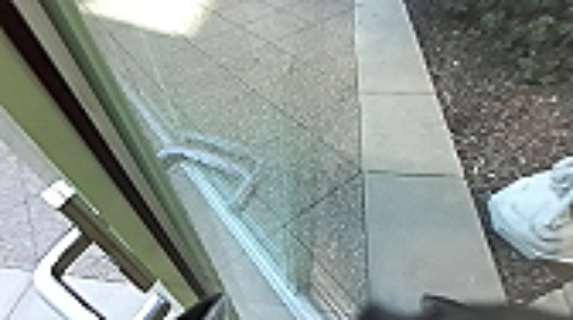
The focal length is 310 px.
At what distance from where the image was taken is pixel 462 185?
4.194ft

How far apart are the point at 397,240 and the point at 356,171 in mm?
332

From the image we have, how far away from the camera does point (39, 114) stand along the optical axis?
20.9 centimetres

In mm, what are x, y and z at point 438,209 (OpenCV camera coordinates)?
(605, 197, 1217)

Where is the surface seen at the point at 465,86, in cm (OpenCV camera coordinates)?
(96.6, -39.3, 164.6)

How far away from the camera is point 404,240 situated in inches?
45.22

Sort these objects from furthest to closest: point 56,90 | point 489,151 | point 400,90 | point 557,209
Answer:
point 400,90 > point 489,151 > point 557,209 > point 56,90

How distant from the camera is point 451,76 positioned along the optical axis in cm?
170.3

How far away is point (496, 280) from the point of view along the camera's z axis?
1051 millimetres

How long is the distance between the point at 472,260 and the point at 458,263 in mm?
52

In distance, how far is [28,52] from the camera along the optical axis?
0.622 feet

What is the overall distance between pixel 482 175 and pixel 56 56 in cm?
150.8

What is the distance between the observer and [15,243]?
1.384 meters

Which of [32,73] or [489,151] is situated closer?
[32,73]

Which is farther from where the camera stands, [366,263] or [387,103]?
[387,103]

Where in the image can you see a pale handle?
(49,277)

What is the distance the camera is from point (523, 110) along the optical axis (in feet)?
4.937

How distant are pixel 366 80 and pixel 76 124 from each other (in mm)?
1608
